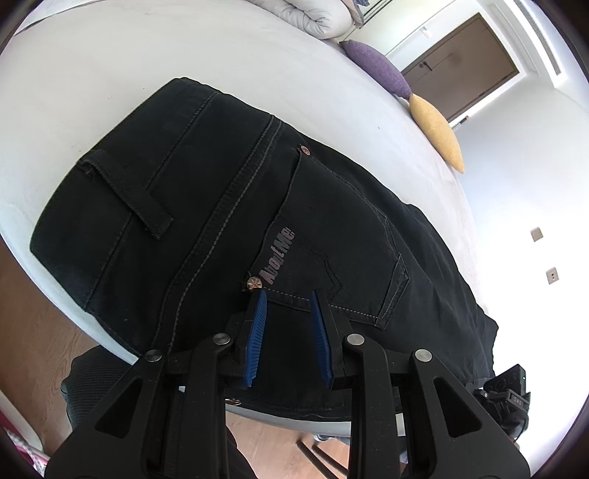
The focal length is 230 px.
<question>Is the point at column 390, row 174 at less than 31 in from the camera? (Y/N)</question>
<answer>Y</answer>
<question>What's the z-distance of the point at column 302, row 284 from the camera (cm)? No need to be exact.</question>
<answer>14</answer>
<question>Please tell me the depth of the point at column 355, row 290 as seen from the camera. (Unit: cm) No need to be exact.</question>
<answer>16</answer>
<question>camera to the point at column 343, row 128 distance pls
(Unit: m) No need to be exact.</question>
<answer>0.34</answer>
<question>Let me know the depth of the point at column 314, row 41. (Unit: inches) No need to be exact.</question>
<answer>25</answer>
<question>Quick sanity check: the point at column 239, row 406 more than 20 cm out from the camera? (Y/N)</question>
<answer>N</answer>
